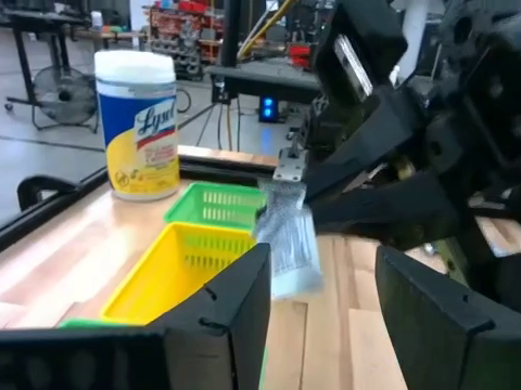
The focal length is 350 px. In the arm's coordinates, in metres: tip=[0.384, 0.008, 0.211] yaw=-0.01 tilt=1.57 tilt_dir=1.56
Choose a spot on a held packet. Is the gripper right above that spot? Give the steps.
Held packet: at (290, 236)
Going straight down, the gripper lands at: (322, 287)
Offset right in the picture ≈ -0.011 m
Offset up in the picture ≈ 0.019 m
Picture right, in the arm's axes = (cos(yaw), sin(yaw)) = (cos(-0.01), sin(-0.01)) = (1.000, -0.010)
Picture up, in the arm's axes = (-sin(yaw), cos(yaw)) = (0.010, 1.000)
Move = offset right × picture right + offset up × picture up = -0.011 × (1.000, -0.010) + 0.019 × (0.010, 1.000) = (-0.011, 0.019) m
Target = tip + move = (0.384, 0.008) + (-0.011, 0.019) = (0.373, 0.027) m
Length of the move = √((-0.011)² + 0.019²) = 0.022 m
Lined up (within 0.02 m)? 0.022 ≥ 0.02, so no
